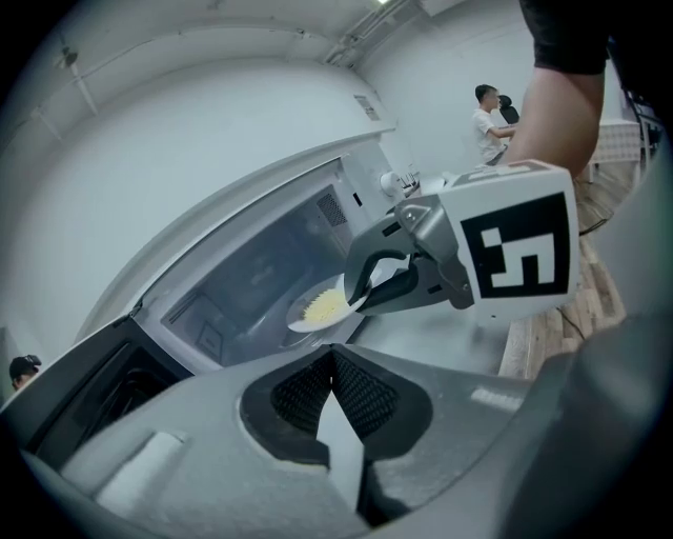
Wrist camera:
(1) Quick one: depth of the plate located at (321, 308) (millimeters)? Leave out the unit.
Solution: 219
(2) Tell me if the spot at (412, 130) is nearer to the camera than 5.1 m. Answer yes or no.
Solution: Yes.
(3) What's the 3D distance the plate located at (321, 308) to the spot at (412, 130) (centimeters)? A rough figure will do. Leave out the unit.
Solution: 371
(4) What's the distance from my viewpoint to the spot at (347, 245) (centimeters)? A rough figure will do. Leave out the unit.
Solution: 31
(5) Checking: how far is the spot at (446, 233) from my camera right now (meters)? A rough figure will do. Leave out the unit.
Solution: 0.08
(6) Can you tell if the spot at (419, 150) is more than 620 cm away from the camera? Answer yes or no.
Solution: No.
